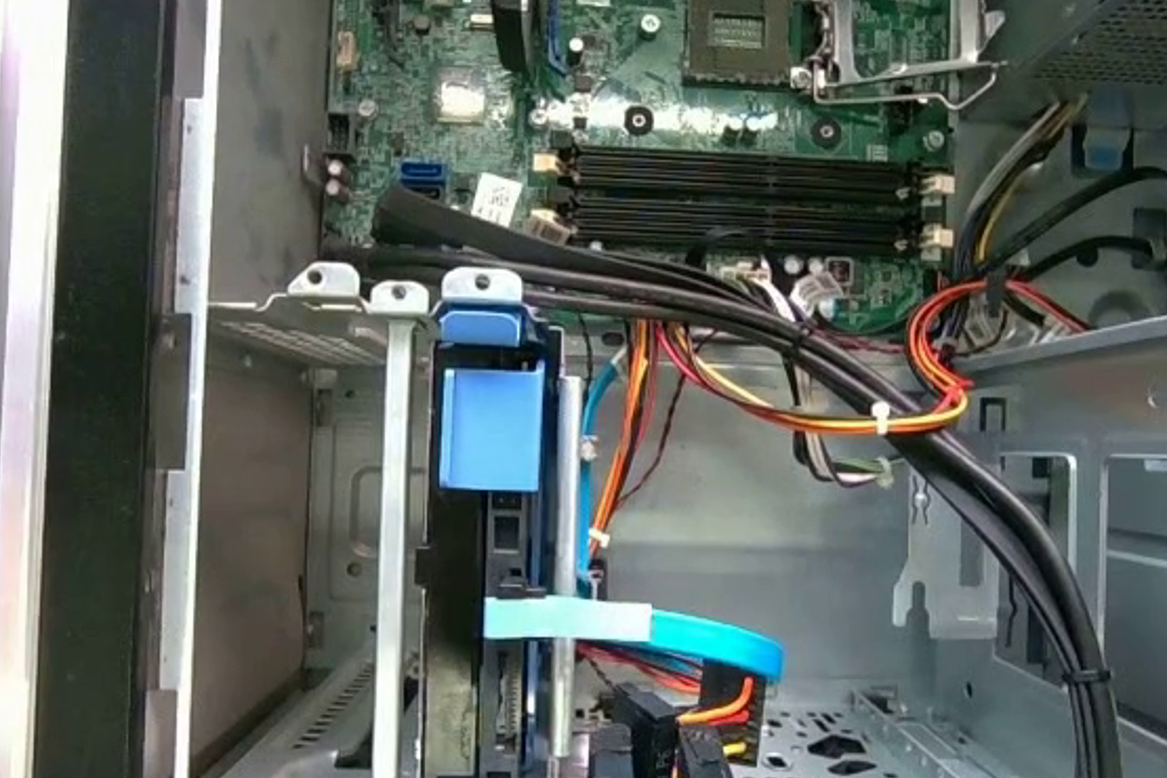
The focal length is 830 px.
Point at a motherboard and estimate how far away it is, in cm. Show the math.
Position in the image: (579, 80)
Opposite edges: (329, 125), (947, 125)
Apparent size = 947 - 329 = 618 px
True size ≈ 24.2 cm
Depth = focal length × true size / apparent size = 830 × 24.2 / 618 = 32.5 cm
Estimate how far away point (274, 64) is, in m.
0.263
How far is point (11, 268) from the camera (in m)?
0.331
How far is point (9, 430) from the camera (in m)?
0.329
